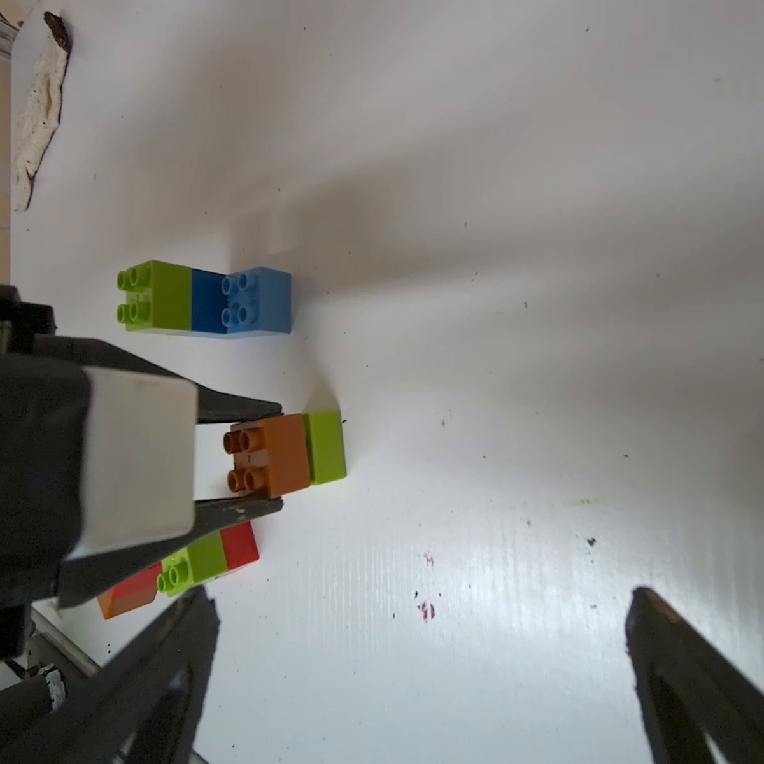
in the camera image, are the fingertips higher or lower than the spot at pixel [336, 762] Higher
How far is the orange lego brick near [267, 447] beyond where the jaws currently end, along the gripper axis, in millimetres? About 88 millimetres
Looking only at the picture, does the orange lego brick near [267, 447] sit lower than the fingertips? No
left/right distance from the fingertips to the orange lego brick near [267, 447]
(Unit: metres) Left: 0.065 metres
